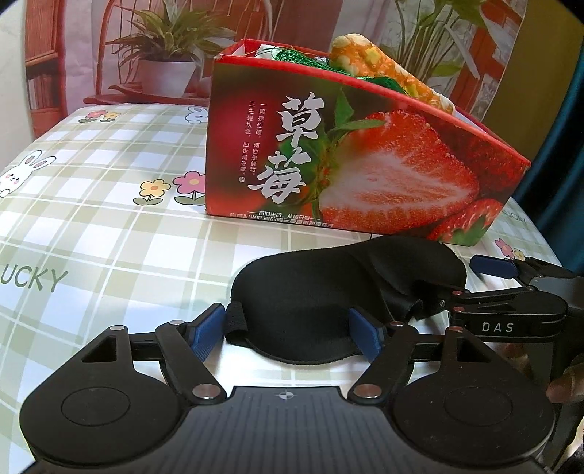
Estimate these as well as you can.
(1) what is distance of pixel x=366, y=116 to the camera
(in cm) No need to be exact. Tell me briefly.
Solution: 16 centimeters, roughly.
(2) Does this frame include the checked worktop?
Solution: Yes
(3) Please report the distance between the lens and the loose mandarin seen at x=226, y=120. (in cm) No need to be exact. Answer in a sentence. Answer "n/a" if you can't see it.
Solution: n/a
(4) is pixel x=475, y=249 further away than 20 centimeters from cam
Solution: Yes
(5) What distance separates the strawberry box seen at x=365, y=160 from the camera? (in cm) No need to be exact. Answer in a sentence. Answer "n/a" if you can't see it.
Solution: That's 18 centimeters.
